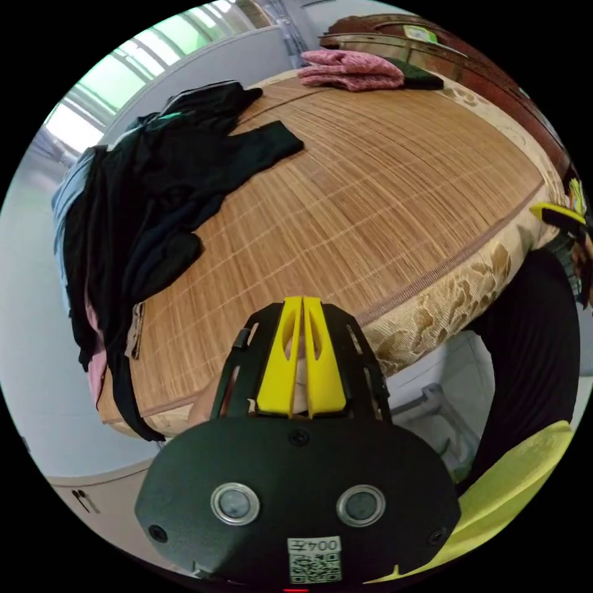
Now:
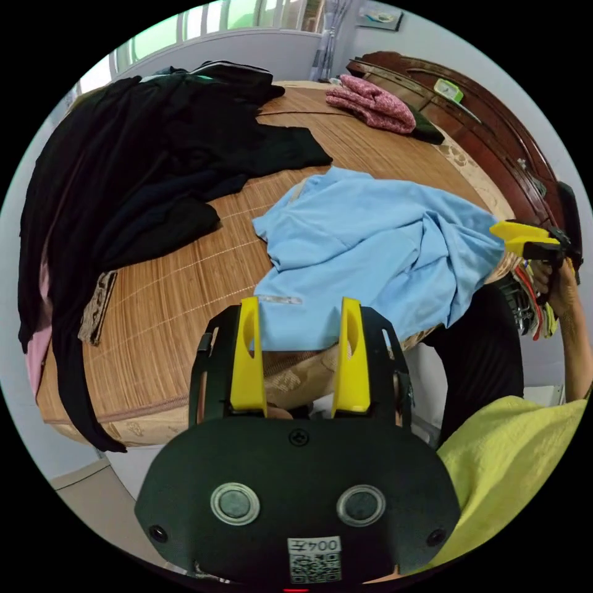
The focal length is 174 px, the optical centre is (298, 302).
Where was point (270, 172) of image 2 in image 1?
[242, 182]
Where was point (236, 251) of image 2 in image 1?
[215, 271]
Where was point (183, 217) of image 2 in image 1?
[175, 251]
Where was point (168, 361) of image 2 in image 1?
[177, 369]
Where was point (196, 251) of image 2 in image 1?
[188, 277]
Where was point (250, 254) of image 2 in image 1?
[225, 272]
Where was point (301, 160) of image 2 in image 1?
[270, 158]
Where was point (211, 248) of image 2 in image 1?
[198, 272]
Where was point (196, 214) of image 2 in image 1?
[182, 247]
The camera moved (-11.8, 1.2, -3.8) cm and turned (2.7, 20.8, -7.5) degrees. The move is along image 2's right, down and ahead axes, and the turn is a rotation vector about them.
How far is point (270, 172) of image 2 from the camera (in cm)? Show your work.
Match in image 1: (242, 182)
Lens distortion: too large to triangulate
Depth by eye: about 27.8 cm
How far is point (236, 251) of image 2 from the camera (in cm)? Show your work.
Match in image 1: (215, 271)
Lens distortion: too large to triangulate
Depth by eye: about 23.1 cm
